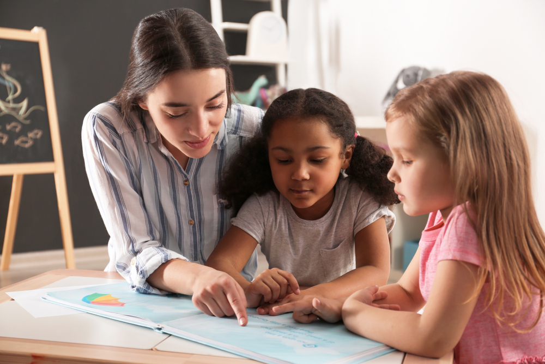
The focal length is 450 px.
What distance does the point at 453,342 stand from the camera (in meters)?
0.57

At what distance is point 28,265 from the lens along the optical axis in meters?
2.94

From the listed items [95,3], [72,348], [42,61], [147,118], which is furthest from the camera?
[95,3]

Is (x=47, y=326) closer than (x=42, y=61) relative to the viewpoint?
Yes

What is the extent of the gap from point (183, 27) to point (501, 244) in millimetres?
715

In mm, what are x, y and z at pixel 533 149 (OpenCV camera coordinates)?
(1192, -147, 2062)

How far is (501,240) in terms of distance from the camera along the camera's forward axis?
0.59 m

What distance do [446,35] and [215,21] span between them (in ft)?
4.98

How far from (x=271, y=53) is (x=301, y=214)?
2405 millimetres

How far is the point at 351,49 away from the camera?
3.34 meters

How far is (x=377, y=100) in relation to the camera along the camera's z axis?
310 cm

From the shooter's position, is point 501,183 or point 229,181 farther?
point 229,181

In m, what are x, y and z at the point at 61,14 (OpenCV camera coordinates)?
(-1.38, -1.09, 2.96)

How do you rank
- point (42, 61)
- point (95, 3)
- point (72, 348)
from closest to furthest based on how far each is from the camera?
point (72, 348) < point (42, 61) < point (95, 3)

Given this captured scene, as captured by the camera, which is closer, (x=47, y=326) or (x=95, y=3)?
(x=47, y=326)

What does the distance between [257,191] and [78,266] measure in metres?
2.31

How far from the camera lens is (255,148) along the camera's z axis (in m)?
1.09

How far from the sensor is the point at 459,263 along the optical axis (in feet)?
1.88

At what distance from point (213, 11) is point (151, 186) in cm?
242

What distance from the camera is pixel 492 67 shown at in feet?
7.39

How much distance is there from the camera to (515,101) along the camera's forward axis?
208 cm

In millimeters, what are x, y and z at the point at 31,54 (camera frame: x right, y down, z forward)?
(-1362, -719, 2559)

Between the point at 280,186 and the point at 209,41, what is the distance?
34 cm
